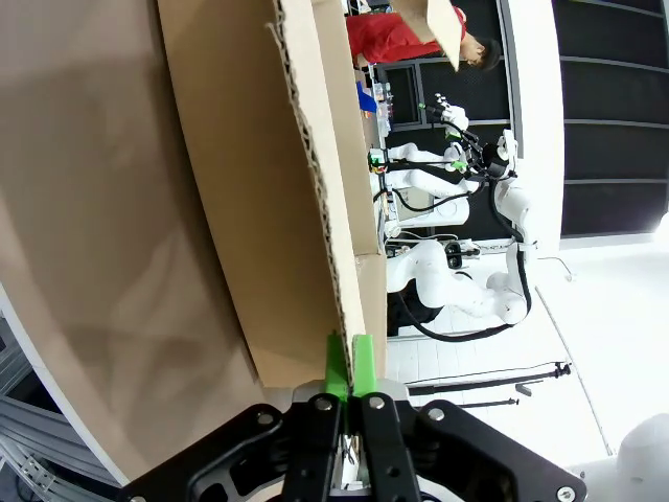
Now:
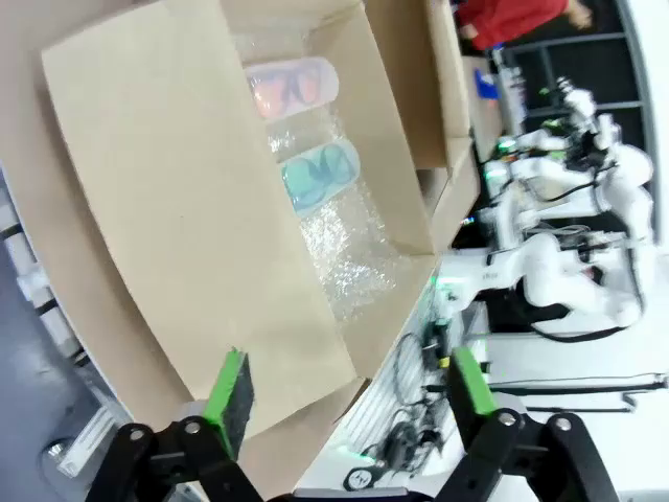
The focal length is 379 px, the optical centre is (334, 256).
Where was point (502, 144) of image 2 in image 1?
[372, 156]
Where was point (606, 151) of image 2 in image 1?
[508, 162]
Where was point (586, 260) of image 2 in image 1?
[457, 266]
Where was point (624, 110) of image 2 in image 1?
[495, 125]
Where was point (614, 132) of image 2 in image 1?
[515, 145]
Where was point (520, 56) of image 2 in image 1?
[389, 73]
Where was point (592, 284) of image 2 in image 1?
[479, 286]
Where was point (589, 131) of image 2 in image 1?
[490, 144]
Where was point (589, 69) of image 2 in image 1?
[460, 88]
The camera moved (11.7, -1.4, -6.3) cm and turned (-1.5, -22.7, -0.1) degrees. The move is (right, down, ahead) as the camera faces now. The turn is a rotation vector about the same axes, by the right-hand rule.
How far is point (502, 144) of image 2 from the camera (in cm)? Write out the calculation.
Same point in image 1: (372, 156)
Lens distortion: too large to triangulate
Estimated depth ≈ 253.8 cm
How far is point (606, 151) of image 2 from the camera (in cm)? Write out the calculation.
Same point in image 1: (508, 162)
Lens distortion: too large to triangulate
Estimated depth ≈ 72.6 cm
